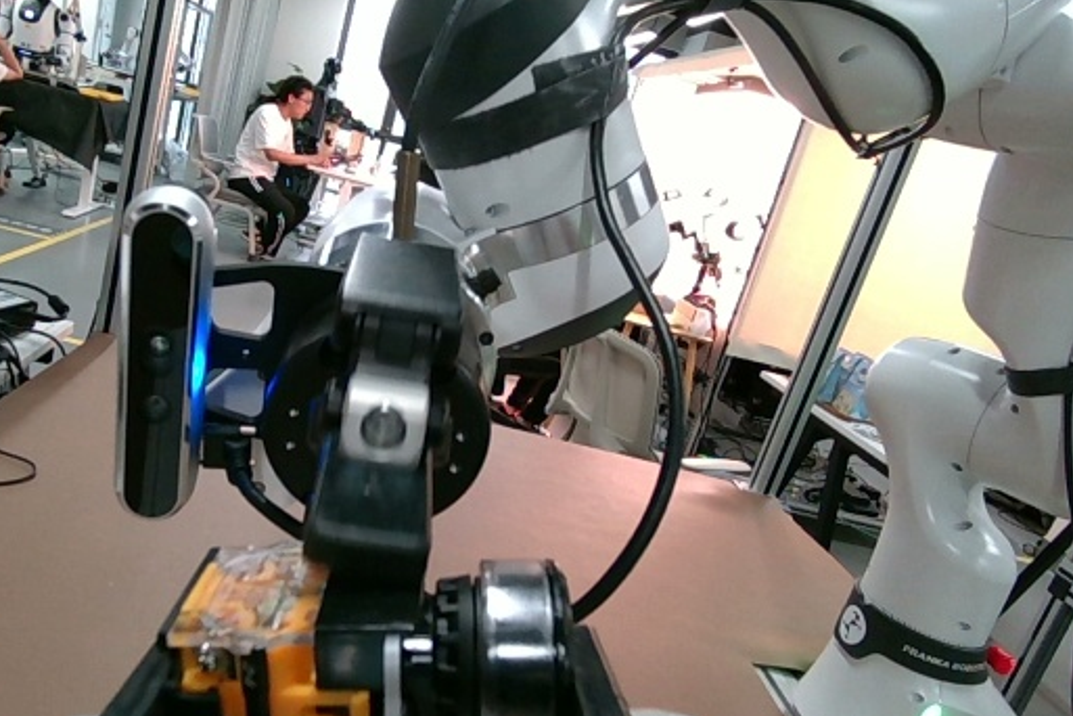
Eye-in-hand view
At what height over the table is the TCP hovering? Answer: Around 35.4 centimetres
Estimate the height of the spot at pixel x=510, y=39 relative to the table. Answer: Around 50.4 centimetres
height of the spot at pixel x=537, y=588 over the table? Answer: Around 38.8 centimetres
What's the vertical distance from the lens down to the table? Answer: Around 45.5 centimetres
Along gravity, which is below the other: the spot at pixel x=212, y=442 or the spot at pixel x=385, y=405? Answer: The spot at pixel x=212, y=442
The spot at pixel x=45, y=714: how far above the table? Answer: Around 0.0 centimetres
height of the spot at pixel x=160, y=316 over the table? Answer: Around 38.9 centimetres
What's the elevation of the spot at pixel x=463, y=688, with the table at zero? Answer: Around 37.4 centimetres
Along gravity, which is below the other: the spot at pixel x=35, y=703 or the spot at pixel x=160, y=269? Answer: The spot at pixel x=35, y=703
